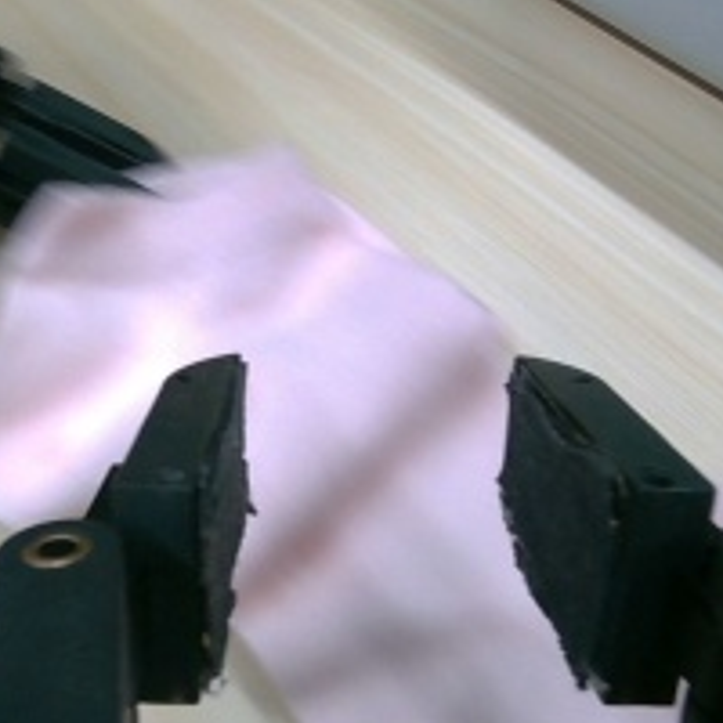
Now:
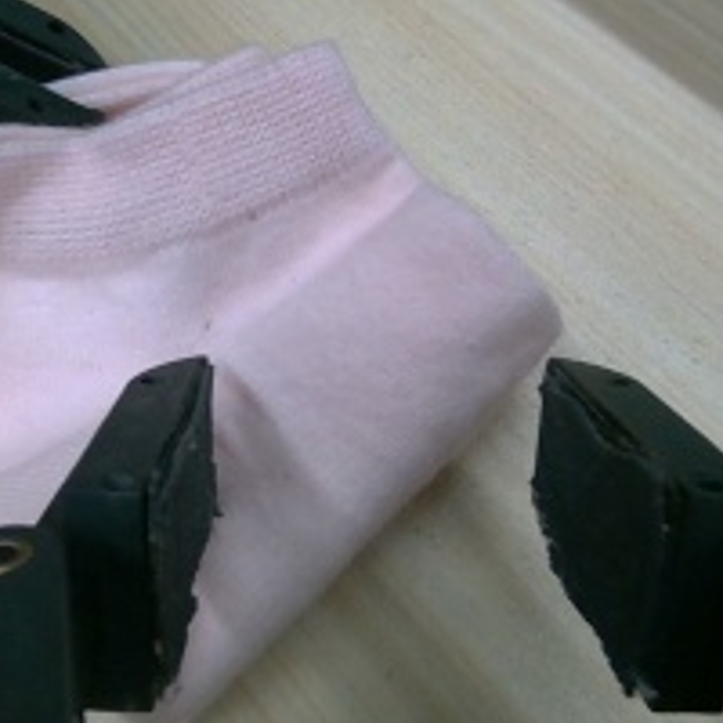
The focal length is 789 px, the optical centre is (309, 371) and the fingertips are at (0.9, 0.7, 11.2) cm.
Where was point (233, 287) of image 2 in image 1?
[260, 307]
